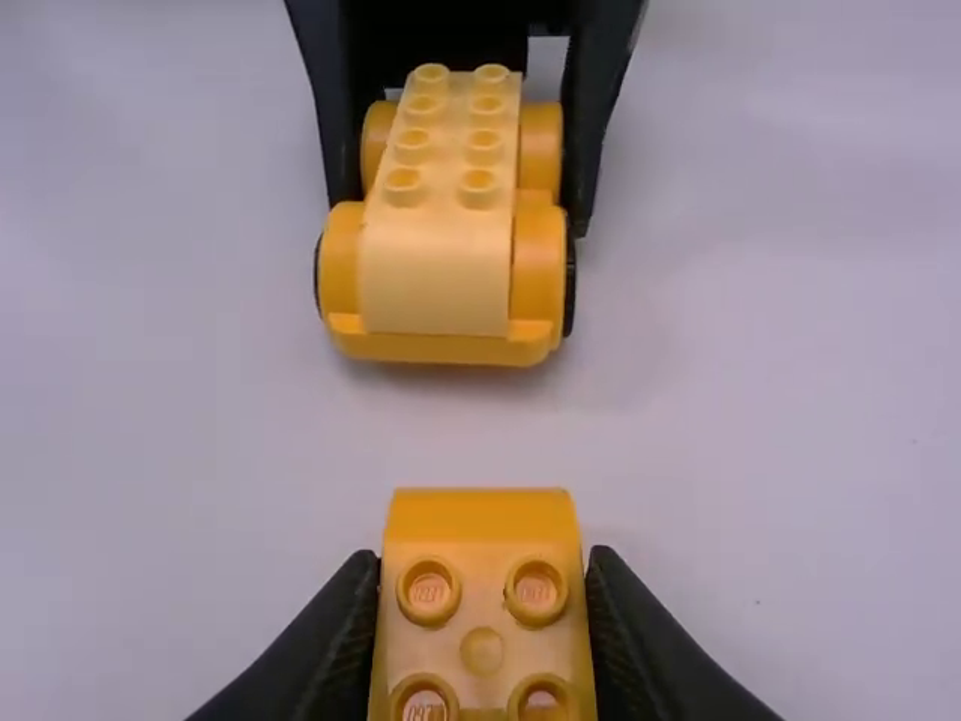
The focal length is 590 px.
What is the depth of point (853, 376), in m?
0.152
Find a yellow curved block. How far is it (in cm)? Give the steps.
Position in the image: (482, 616)
Edge pixels: (380, 605), (584, 605)
Size in pixels = 584 - 380 = 204 px
Physical size ≈ 3.0 cm
Distance from the camera = focal length * physical size / size in pixels = 590 * 3.0 / 204 = 8.7 cm
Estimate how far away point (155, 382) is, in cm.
14.8
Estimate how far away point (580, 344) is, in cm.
15.7
